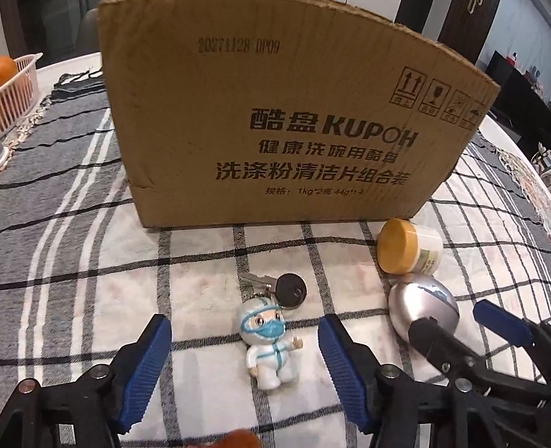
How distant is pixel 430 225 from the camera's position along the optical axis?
0.790ft

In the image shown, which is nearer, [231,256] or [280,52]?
[280,52]

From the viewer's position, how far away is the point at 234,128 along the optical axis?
125 millimetres

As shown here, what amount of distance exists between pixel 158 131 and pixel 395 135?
0.423 ft

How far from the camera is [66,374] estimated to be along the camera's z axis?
107 mm

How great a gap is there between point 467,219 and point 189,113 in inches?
12.23

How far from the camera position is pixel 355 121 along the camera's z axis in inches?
5.25

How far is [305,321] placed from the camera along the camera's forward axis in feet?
0.530

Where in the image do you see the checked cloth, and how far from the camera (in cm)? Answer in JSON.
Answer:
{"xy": [204, 267], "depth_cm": 17.1}

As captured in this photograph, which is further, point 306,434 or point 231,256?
point 231,256

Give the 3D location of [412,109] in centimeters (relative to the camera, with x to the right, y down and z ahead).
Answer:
(7.8, -6.5, 12.9)

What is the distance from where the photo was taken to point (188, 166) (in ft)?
0.451

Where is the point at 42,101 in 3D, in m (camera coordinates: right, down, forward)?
(-0.356, -0.211, 0.278)

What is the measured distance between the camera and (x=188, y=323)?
147 millimetres

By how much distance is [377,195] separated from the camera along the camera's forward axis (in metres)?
0.191

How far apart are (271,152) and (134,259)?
0.113 meters

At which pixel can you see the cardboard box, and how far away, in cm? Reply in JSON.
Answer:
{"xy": [284, 126], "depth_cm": 12.9}

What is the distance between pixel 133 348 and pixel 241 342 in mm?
77
